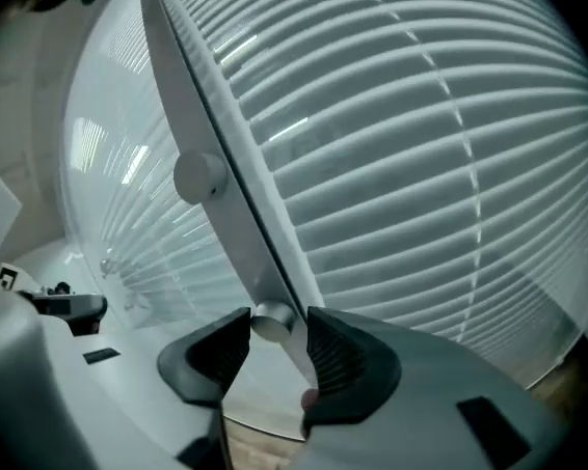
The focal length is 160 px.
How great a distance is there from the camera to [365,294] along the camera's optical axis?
11.9cm

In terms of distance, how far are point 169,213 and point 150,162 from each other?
0.239 ft

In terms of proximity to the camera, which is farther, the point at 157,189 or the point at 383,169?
the point at 157,189

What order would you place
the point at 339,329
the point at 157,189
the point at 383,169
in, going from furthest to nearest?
the point at 157,189
the point at 383,169
the point at 339,329

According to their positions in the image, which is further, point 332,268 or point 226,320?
point 332,268

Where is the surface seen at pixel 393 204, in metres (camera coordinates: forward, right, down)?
(0.095, 0.065, -0.020)

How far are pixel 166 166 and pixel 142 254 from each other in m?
0.186

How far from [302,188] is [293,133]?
0.037 m

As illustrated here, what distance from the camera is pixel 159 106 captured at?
0.362 ft

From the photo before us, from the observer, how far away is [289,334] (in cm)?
10.8

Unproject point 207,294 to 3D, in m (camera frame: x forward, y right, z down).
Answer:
(0.182, -0.113, 0.079)

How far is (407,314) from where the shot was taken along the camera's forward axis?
119 mm

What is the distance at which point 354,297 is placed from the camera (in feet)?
0.399

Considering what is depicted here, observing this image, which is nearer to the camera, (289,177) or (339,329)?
(339,329)

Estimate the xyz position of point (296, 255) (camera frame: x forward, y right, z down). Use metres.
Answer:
(0.120, 0.002, 0.016)

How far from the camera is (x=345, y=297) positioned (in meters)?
0.123

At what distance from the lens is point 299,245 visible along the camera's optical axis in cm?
11.7

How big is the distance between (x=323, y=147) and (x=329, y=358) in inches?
4.80

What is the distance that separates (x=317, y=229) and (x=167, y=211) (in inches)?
6.89

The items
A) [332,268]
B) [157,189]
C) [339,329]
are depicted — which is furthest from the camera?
[157,189]

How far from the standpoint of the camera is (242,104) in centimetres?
8.6

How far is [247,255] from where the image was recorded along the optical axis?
0.327 feet
